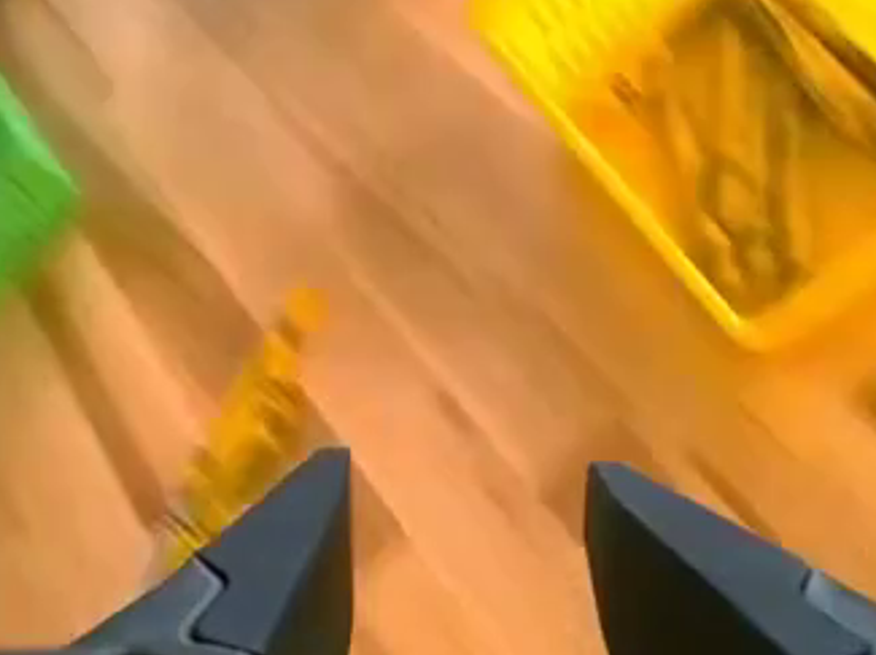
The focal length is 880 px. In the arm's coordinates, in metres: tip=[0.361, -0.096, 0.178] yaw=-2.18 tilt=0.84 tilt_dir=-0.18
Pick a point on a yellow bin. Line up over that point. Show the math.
Yellow bin: at (809, 84)
Spot straight below the gripper: (704, 613)
Error right in the image ≈ 0.057 m
Error up in the image ≈ 0.165 m
Image right, in the arm's axes = (cos(yaw), sin(yaw)) = (cos(-2.18), sin(-2.18)) = (-0.572, -0.820)
Image up, in the arm's axes = (-sin(yaw), cos(yaw)) = (0.820, -0.572)
Move = error right · image right + error up · image up = 0.057 · (-0.572, -0.820) + 0.165 · (0.820, -0.572) = (0.103, -0.141) m
New position = tip + move = (0.361, -0.096) + (0.103, -0.141) = (0.464, -0.237) m
Length of the move = √(0.103² + (-0.141)²) = 0.175 m
Lined up before the move (within 0.02 m)? 0.175 ≥ 0.02, so no
